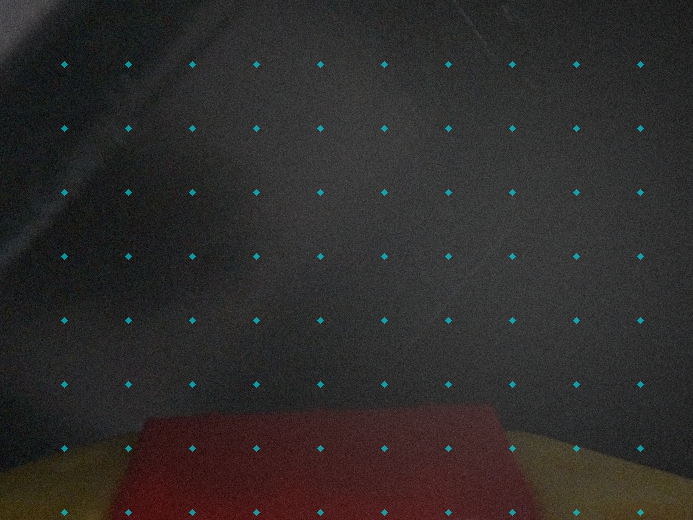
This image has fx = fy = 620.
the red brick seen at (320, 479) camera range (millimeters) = 70
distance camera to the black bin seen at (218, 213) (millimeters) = 129
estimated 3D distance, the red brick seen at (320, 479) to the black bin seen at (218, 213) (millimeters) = 72
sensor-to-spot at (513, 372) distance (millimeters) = 133
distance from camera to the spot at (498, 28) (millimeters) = 132
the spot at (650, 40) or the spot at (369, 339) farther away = spot at (369, 339)
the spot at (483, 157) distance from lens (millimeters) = 152
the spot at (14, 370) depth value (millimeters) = 122
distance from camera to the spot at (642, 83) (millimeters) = 115
